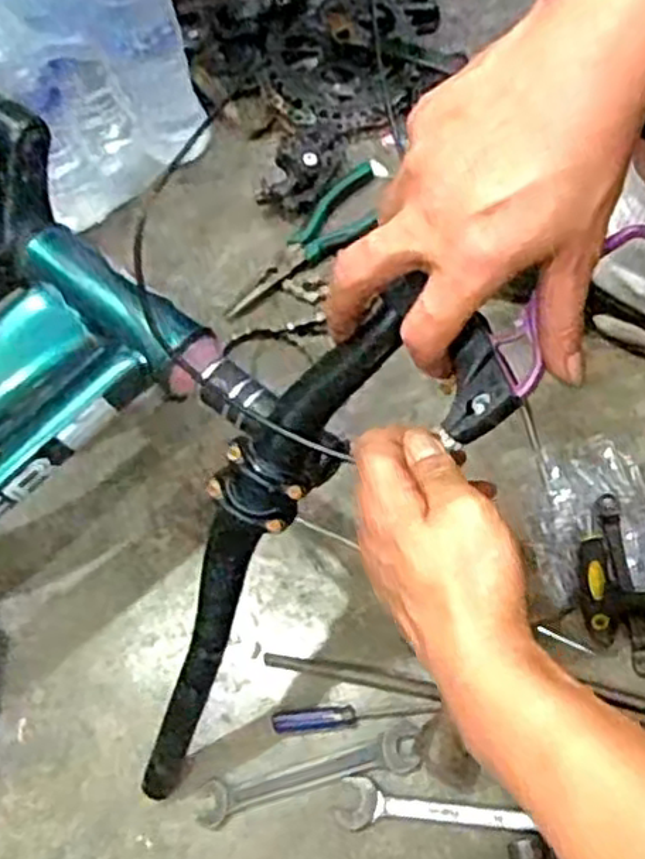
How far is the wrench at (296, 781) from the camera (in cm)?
59.7
